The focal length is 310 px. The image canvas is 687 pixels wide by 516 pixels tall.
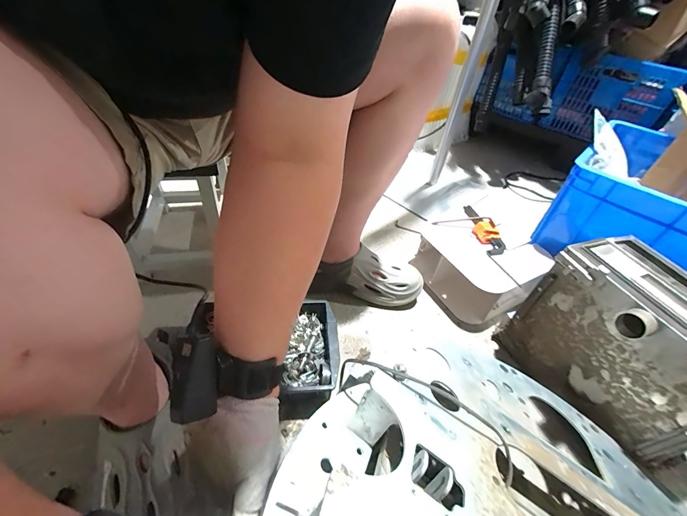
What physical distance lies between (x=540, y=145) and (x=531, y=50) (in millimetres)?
427

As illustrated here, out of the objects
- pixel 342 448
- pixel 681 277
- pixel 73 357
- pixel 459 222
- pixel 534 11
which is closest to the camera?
pixel 73 357

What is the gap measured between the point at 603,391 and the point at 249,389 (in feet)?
1.728

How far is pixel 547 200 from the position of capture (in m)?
1.061

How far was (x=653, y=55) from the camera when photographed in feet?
3.274

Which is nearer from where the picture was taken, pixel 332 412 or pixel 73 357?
pixel 73 357

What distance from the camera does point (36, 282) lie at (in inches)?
6.76

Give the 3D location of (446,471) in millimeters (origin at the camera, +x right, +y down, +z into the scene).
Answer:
(90, 186, 273)

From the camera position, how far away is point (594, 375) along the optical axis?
487 millimetres

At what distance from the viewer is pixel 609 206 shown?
61.5 cm

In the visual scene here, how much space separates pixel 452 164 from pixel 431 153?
0.435 ft

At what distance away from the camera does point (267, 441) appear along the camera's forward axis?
28.8cm

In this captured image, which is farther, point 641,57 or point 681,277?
point 641,57

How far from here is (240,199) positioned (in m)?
0.273

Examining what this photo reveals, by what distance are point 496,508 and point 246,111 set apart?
38.9 cm

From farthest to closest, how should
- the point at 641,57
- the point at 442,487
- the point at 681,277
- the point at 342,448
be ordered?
1. the point at 641,57
2. the point at 681,277
3. the point at 342,448
4. the point at 442,487

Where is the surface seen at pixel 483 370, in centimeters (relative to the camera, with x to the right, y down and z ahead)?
(20.1, 16.0, 44.7)

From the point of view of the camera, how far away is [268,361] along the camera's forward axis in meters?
0.303

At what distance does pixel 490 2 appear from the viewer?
744 millimetres

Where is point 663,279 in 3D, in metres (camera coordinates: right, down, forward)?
(0.474, 0.032, 0.464)

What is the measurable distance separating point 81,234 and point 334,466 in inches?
11.42

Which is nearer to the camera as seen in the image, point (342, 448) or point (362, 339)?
point (342, 448)
